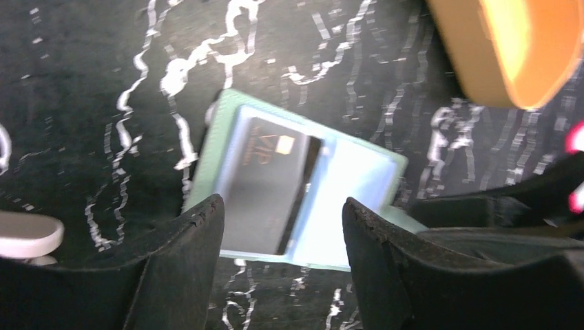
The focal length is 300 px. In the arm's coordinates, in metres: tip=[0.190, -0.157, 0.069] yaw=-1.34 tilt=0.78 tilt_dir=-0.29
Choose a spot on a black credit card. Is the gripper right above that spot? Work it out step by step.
Black credit card: at (268, 181)
Where the gripper would land: (249, 180)
Gap right in the picture ≈ 0.013 m
Gap up in the picture ≈ -0.002 m
Picture right, in the arm's axes = (cos(yaw), sin(yaw)) = (cos(-1.34), sin(-1.34)) = (0.229, -0.973)
Picture up, in the arm's axes = (-sin(yaw), cos(yaw)) = (0.973, 0.229)
Move = gap right * picture right + gap up * picture up = 0.013 * (0.229, -0.973) + (-0.002) * (0.973, 0.229) = (0.001, -0.013) m
New position = tip + move = (0.190, -0.157) + (0.001, -0.013) = (0.191, -0.170) m
Length of the move = sqrt(0.001^2 + (-0.013)^2) = 0.013 m
Lined up (within 0.02 m)? 0.013 < 0.02, so yes
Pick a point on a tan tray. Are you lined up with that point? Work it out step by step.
Tan tray: at (512, 39)
Where the gripper would land: (249, 180)
Gap right in the picture ≈ 0.245 m
Gap up in the picture ≈ 0.105 m
Picture right, in the arm's axes = (cos(yaw), sin(yaw)) = (cos(-1.34), sin(-1.34)) = (0.229, -0.973)
Picture up, in the arm's axes = (-sin(yaw), cos(yaw)) = (0.973, 0.229)
Move = gap right * picture right + gap up * picture up = 0.245 * (0.229, -0.973) + 0.105 * (0.973, 0.229) = (0.158, -0.214) m
New position = tip + move = (0.190, -0.157) + (0.158, -0.214) = (0.348, -0.371) m
Length of the move = sqrt(0.158^2 + (-0.214)^2) = 0.266 m
Lined up (within 0.02 m)? 0.266 >= 0.02, so no
